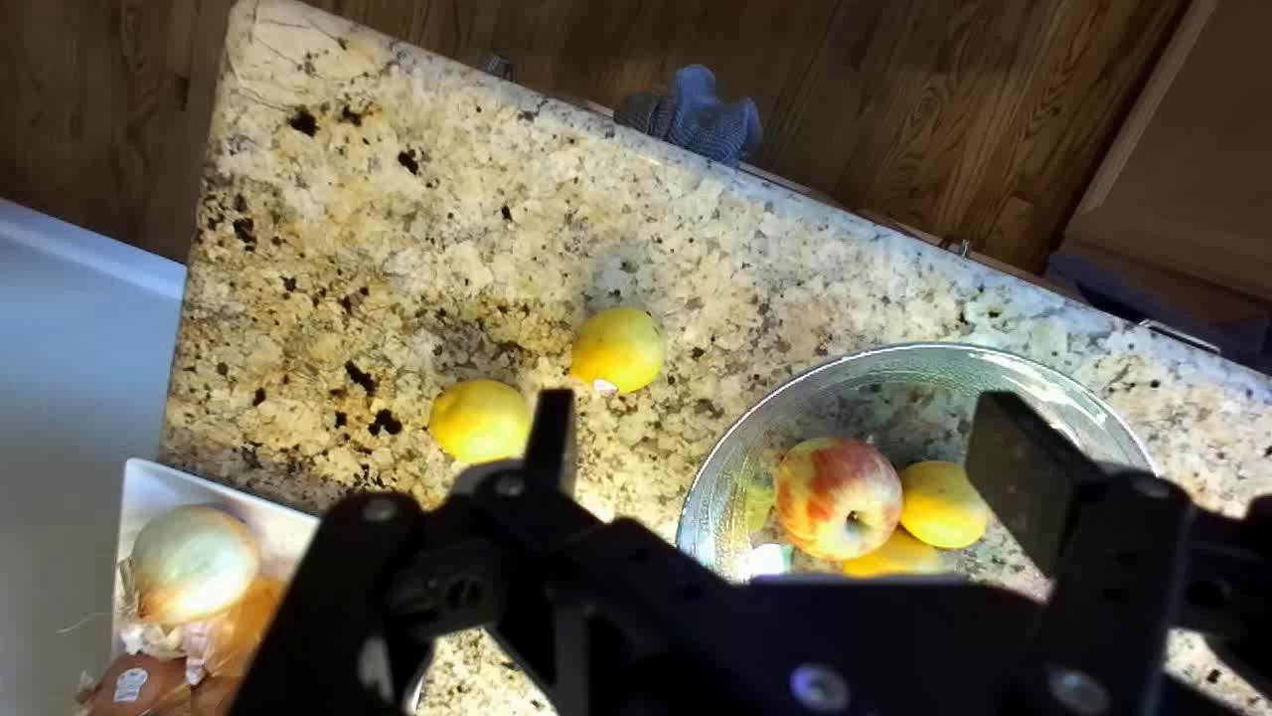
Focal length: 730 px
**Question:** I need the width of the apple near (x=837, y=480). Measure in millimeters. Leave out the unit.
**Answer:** 80

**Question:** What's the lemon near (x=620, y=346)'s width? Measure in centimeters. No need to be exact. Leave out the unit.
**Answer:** 6

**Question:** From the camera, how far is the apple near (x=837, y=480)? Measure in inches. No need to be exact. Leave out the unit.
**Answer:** 18

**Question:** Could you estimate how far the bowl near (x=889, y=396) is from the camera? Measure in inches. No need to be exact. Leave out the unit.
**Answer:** 20

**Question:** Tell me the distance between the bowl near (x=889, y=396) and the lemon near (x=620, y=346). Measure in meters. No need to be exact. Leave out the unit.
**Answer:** 0.20

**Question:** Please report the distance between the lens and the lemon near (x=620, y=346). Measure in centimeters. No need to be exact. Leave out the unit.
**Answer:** 48

